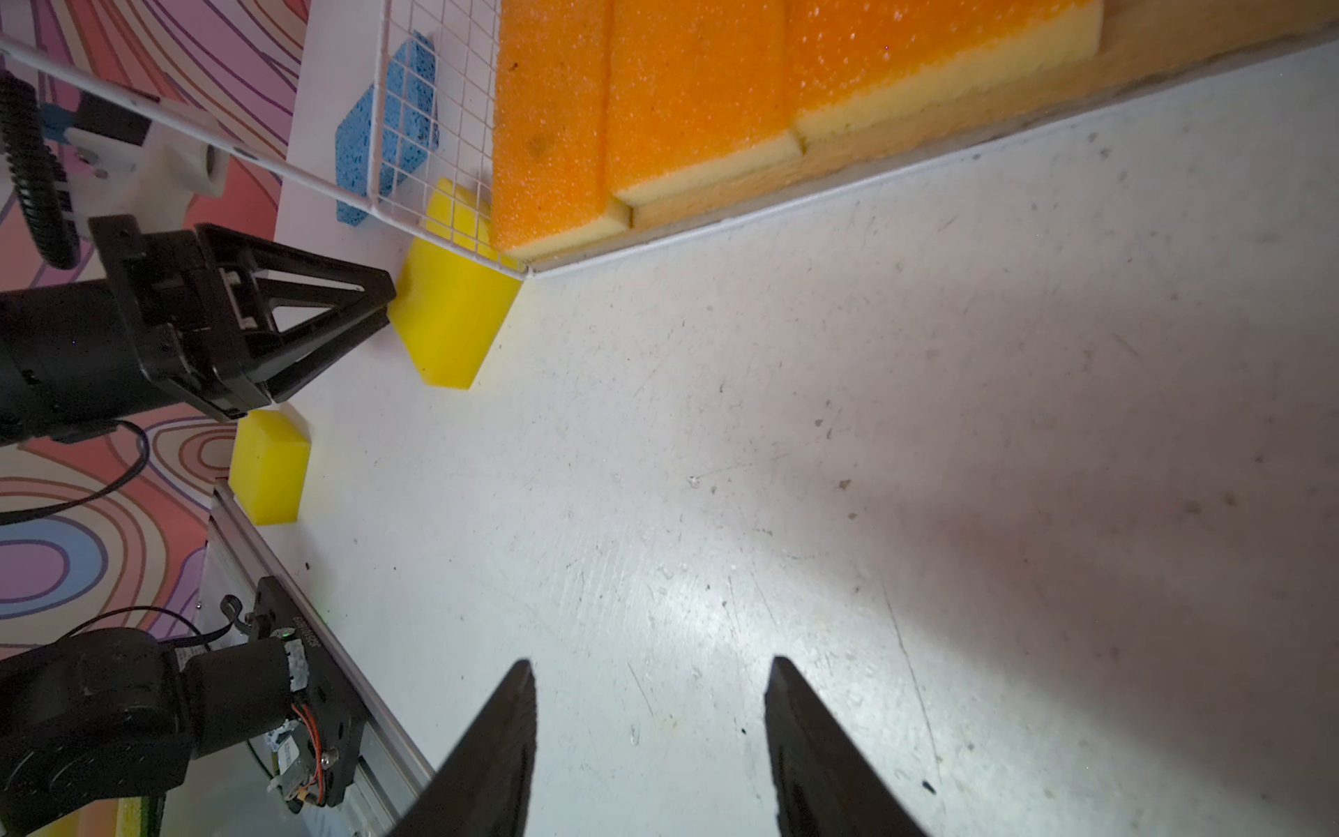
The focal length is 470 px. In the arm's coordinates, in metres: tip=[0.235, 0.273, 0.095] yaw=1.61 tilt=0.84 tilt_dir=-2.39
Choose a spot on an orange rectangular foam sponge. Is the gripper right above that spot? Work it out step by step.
Orange rectangular foam sponge: pixel (699, 102)
Going straight down, the gripper lands at: (781, 600)
Gap right in the picture ≈ -0.007 m
Gap up in the picture ≈ 0.154 m
Picture right, in the arm's axes = (cos(yaw), sin(yaw)) = (cos(1.61), sin(1.61)) = (-0.039, 0.999)
Picture up, in the arm's axes = (-sin(yaw), cos(yaw)) = (-0.999, -0.039)
Move = gap right * picture right + gap up * picture up = -0.007 * (-0.039, 0.999) + 0.154 * (-0.999, -0.039) = (-0.154, -0.013) m
Target = tip + move = (0.235, 0.273) + (-0.154, -0.013) = (0.081, 0.260) m
Length of the move = sqrt((-0.154)^2 + (-0.013)^2) = 0.155 m
Lined up (within 0.02 m)? 0.155 >= 0.02, so no
